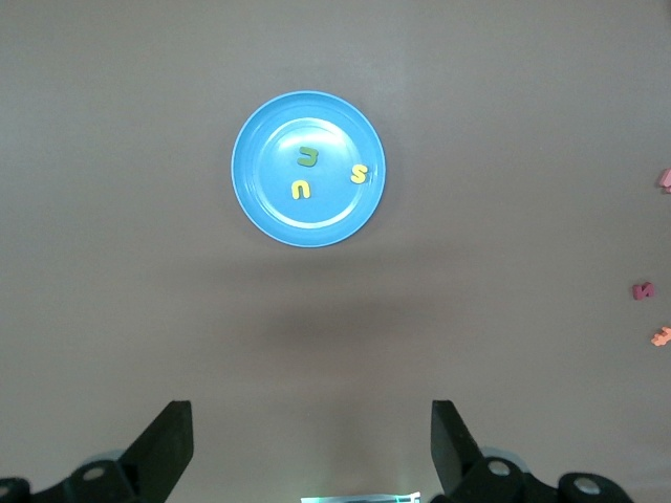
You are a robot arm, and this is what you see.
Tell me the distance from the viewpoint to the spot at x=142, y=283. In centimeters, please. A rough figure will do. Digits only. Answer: 57
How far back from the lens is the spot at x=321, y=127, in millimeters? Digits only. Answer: 526
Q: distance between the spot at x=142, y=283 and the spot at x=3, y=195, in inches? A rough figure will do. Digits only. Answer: 8
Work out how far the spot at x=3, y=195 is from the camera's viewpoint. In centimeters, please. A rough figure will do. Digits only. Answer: 54
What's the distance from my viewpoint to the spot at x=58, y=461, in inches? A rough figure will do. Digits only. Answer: 25
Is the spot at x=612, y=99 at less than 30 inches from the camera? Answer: yes
